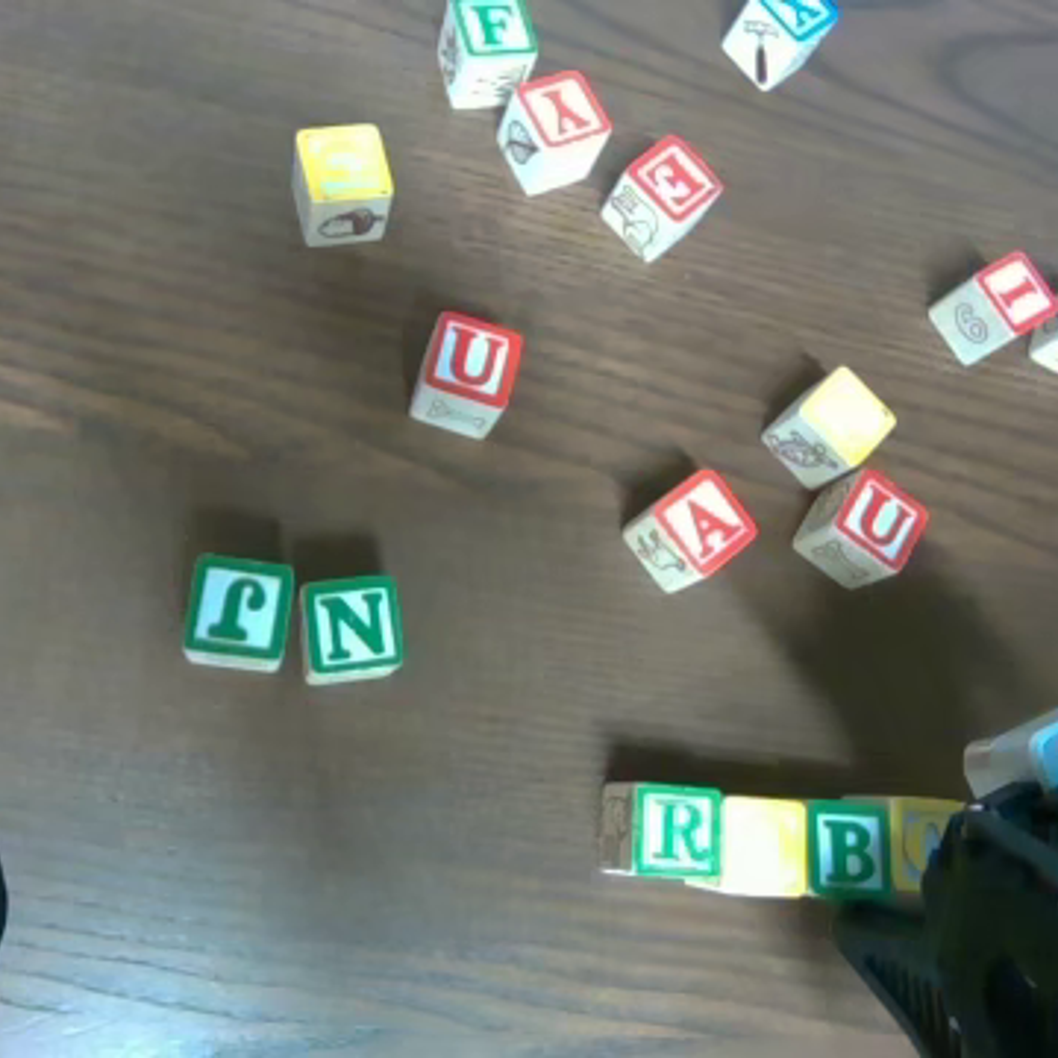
Input: Let's figure out how wide the red-lettered cube at 695,527 is. (Unit: centimeters) A rough figure will do. Answer in JSON.
Output: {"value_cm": 4}
Input: Could you tell me the width of the skewed yellow cube at 342,171? (Unit: centimeters) A rough figure will do. Answer in JSON.
Output: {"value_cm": 3}
Input: How far do you reckon the skewed yellow cube at 342,171 is from the red-lettered cube at 695,527? (Unit: centimeters) A rough figure will do. Answer in JSON.
Output: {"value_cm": 18}
Input: Can you tell how far the skewed yellow cube at 342,171 is from the camera? (Unit: centimeters) A rough figure will do. Answer in JSON.
Output: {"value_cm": 34}
